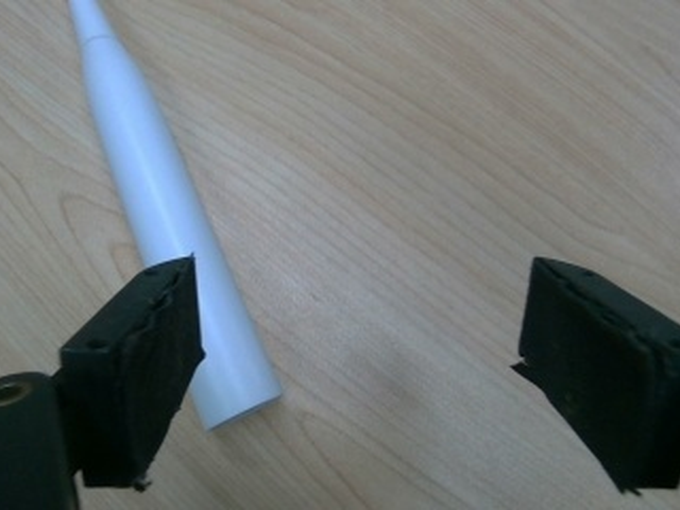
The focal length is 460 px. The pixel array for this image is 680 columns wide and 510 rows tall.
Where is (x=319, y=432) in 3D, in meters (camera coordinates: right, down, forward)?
(-0.007, 0.058, 0.150)

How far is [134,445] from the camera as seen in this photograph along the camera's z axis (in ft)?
0.21

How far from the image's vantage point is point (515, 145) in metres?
0.19

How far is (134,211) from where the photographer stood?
0.15m

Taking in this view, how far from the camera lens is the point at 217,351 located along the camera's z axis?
133 mm

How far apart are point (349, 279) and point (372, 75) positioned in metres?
0.09

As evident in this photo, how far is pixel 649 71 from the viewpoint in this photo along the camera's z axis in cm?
21.6

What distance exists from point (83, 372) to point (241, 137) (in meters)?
0.14

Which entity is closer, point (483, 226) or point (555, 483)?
point (555, 483)

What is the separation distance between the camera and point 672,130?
206 millimetres

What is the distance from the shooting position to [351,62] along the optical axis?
0.658 feet

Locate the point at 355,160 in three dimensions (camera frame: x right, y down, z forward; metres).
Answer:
(0.006, -0.038, 0.185)

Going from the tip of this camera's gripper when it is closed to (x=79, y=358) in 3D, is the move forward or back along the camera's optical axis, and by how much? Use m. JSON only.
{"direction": "back", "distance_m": 0.053}

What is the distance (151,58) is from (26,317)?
0.12 m

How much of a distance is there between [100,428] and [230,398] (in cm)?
6.7

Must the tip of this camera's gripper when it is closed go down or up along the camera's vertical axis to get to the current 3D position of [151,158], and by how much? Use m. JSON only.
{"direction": "up", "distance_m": 0.040}

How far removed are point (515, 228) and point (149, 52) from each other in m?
0.17

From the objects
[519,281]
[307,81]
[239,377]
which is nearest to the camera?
[239,377]

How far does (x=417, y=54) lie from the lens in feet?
0.68

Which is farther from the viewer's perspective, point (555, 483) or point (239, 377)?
point (555, 483)

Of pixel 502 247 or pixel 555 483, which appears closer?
pixel 555 483

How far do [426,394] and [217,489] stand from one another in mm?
73

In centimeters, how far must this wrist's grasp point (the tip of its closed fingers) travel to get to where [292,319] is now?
5.5

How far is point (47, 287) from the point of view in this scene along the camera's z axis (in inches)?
6.13

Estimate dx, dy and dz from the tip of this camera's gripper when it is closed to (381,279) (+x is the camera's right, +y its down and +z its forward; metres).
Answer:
(0.010, 0.002, 0.056)

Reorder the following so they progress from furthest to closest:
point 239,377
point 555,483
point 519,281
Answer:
point 519,281
point 555,483
point 239,377

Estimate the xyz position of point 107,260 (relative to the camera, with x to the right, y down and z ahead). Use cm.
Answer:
(-8.3, 0.2, 16.1)
